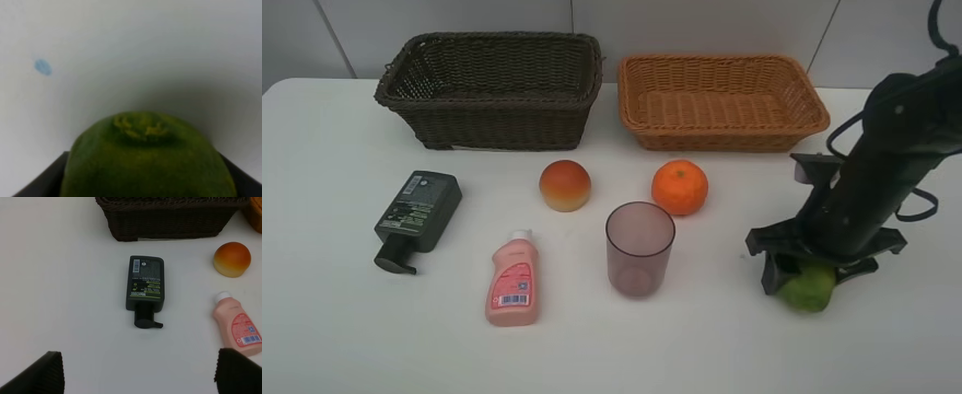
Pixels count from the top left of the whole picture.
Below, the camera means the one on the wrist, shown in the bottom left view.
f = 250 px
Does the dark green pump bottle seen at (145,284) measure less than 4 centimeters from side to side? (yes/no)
no
